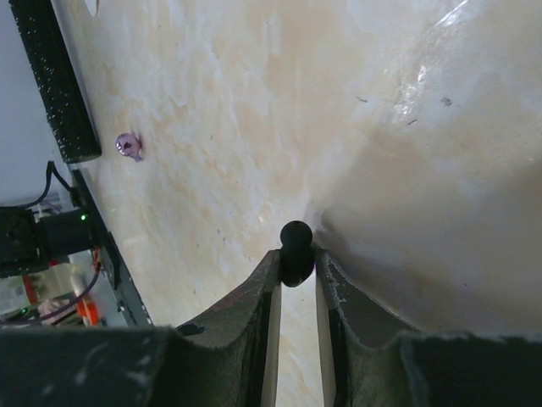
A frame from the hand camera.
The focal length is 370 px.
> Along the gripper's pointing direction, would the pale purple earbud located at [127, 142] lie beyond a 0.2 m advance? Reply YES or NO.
NO.
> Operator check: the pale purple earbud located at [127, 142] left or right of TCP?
Left.
